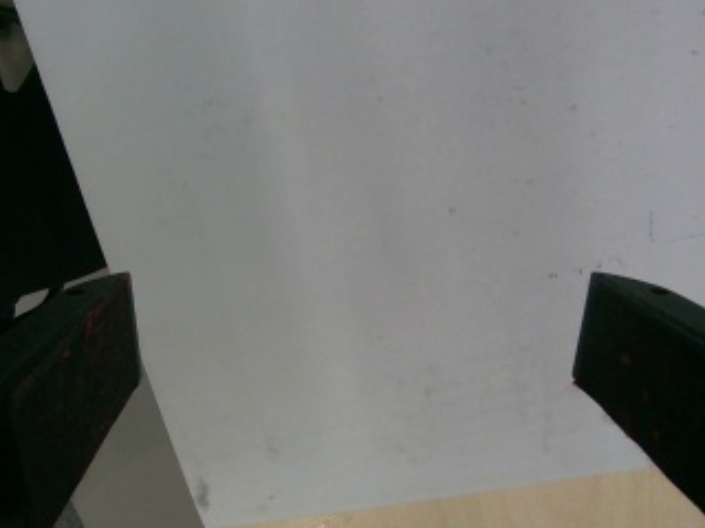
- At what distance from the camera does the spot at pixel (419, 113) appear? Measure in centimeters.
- 24.9 cm
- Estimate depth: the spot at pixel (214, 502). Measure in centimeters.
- 30.9 cm
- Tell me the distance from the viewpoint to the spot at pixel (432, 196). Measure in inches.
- 10.2 in
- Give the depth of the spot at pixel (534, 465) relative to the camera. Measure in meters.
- 0.305 m
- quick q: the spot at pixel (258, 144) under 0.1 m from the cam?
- no
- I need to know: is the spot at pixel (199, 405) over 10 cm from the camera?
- yes
